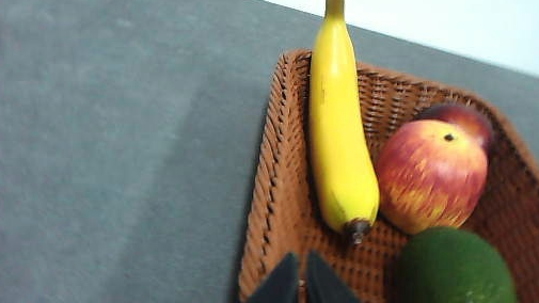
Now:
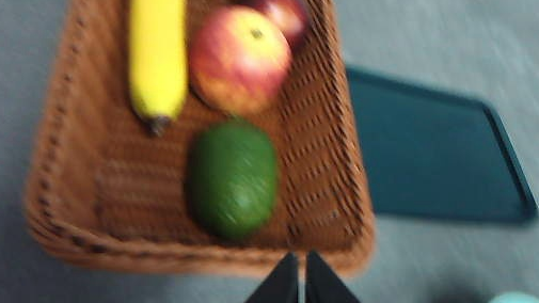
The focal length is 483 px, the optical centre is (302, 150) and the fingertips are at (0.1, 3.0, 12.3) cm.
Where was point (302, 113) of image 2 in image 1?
[507, 235]
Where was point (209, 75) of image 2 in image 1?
[402, 184]
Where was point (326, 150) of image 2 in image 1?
out of view
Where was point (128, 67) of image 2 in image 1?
[317, 186]
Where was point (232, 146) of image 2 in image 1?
[452, 247]
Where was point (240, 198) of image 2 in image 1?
out of view
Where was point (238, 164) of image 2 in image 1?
[465, 266]
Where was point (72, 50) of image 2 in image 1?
[273, 159]
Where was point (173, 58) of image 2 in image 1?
[364, 165]
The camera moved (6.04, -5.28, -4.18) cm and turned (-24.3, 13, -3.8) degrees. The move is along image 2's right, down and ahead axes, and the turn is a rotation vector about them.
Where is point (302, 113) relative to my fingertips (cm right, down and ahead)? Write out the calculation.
Same point in image 1: (507, 235)
Lens distortion: small
Corrected for the turn = (507, 235) rotated by (24.3, -13, 3.8) degrees = (388, 37)
Disparity in x = 388 − 302 = 86 px
Pixels from centre = 388 − 302 = 86 px
Depth = (focal length × move right − pixels from centre × move ahead) / disparity = (483 × 6.04 − 86 × (-4.18)) / 86 = (2917.32 − (-359.48)) / 86 = 3276.8 / 86 = 38.1 cm
Right of the camera = (x − centre x) × depth / focal length = (302 − 302) × 38.1 / 483 = 0.0 cm
Down from the camera = (y − centre y) × depth / focal length = (113 − 150) × 38.1 / 483 = -2.9 cm
From the fingertips = (right, down, depth) − fingertips = (0.0, -2.9, 38.1) − (0.1, 3.0, 12.3) = (-0.1, -5.9, 25.8) cm
If I closed now, would that point be between the fingertips? no
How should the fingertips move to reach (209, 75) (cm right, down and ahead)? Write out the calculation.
Same point in image 1: (402, 184)
Lens distortion: small
Corrected for the turn = (402, 184) rotated by (24.3, -13, 3.8) degrees = (297, -24)
Disparity in y = -24 − 75 = -99 px
Pixels from centre = -24 − 150 = -174 px
Depth = (focal length × move down − pixels from centre × move ahead) / disparity = (483 × (-5.28) − (-174) × (-4.18)) / (-99) = (-2550.24 − 727.32) / (-99) = -3277.56 / (-99) = 33.1 cm
Right of the camera = (x − centre x) × depth / focal length = (209 − 302) × 33.1 / 483 = -6.4 cm
Down from the camera = (y − centre y) × depth / focal length = (75 − 150) × 33.1 / 483 = -5.1 cm
From the fingertips = (right, down, depth) − fingertips = (-6.4, -5.1, 33.1) − (0.1, 3.0, 12.3) = (-6.5, -8.1, 20.8) cm
If I closed now, would that point be between the fingertips? no
